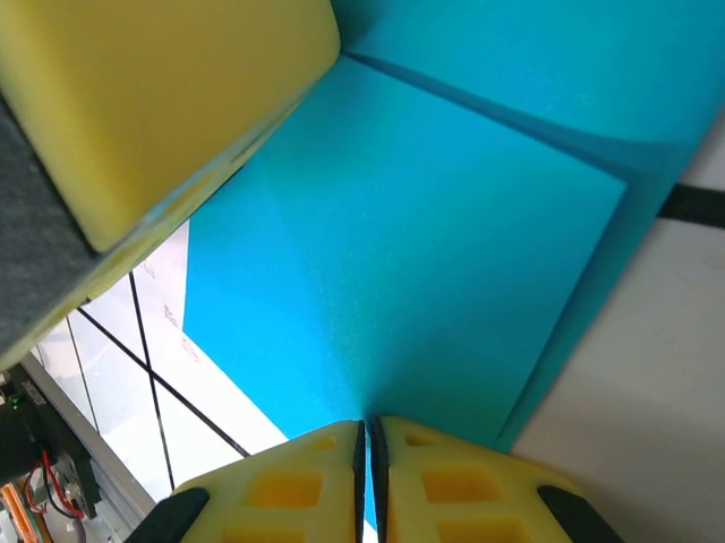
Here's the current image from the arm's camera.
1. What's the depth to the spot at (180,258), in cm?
13 cm.
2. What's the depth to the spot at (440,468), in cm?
7 cm.
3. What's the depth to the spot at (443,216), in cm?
7 cm.
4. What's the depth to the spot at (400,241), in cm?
8 cm.
